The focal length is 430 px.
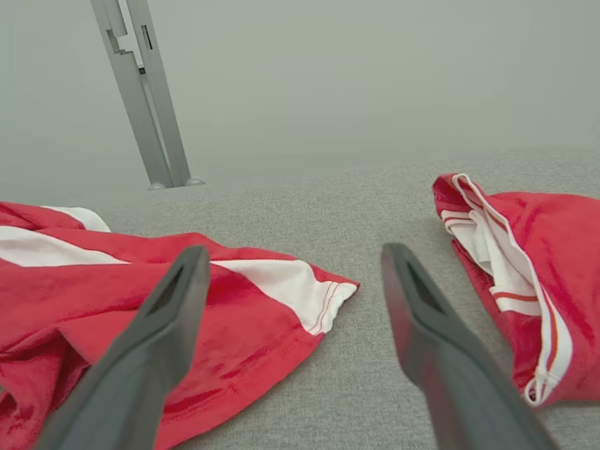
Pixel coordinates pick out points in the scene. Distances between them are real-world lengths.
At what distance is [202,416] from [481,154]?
0.403m

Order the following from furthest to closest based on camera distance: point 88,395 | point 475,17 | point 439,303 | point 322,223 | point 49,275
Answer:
point 475,17, point 322,223, point 49,275, point 439,303, point 88,395

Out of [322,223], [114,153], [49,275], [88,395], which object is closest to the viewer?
[88,395]

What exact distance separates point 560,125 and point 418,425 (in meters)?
0.736

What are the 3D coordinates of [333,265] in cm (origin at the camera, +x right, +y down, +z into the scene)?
(2.4, 2.9, 31.6)

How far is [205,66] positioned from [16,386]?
584mm

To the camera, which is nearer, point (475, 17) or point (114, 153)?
point (475, 17)

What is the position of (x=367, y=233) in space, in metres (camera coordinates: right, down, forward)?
(0.053, 0.007, 0.347)

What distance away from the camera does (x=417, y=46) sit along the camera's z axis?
68.8 centimetres

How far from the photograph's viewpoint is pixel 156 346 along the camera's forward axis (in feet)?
0.255

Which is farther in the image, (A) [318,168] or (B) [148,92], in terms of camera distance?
(A) [318,168]

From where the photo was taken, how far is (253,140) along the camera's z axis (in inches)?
29.65

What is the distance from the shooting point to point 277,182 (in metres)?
0.462

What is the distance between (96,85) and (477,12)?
2.000 ft

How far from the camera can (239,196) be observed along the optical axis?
42.6cm

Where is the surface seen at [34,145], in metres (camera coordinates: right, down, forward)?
(-0.467, -0.140, 0.732)

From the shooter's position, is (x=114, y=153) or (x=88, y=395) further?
(x=114, y=153)

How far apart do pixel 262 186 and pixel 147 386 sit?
0.389 metres

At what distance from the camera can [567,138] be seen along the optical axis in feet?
2.574

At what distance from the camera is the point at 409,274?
99 mm

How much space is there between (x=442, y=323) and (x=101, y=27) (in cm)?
72.6

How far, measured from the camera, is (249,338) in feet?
0.796

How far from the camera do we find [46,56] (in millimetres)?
659
